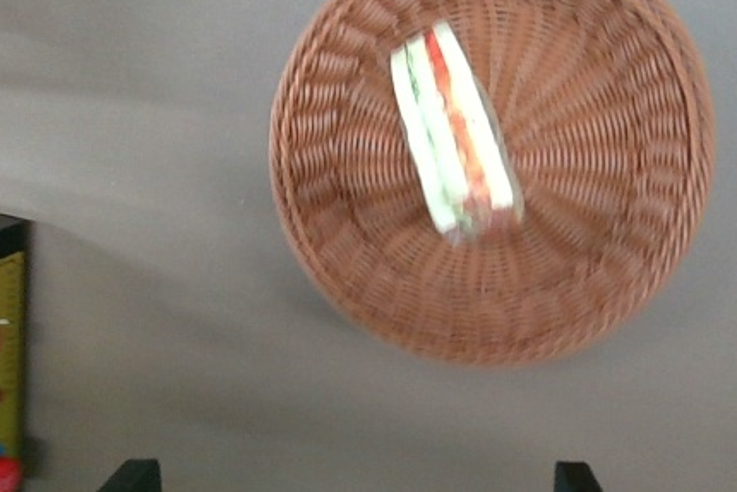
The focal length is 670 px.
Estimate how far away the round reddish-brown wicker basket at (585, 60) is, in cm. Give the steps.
Actual span ≈ 28.9 cm
Opposite edges: (271, 144), (712, 144)
Apparent span = 712 - 271 = 441 px
Distance from the camera = focal length × actual span / apparent span = 670 × 28.9 / 441 = 43.9 cm
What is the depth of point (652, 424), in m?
0.545
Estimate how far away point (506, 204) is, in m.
0.376
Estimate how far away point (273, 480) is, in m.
0.588
